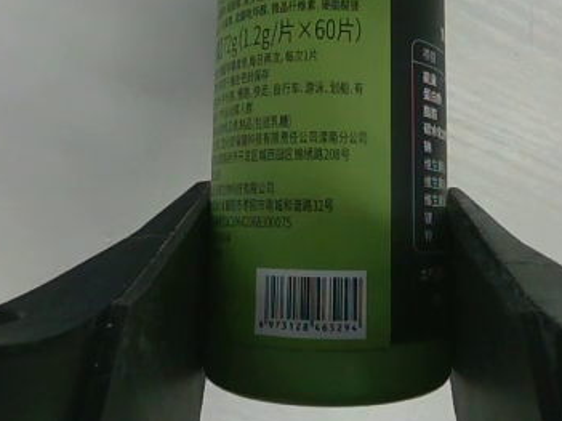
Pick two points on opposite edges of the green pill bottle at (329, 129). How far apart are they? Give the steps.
Real span ≈ 4.4 cm
Edge pixels: (213, 129), (445, 129)
Span in the image = 445 - 213 = 232 px
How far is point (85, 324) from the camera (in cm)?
6.9
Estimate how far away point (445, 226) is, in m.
0.118
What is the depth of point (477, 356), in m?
0.104
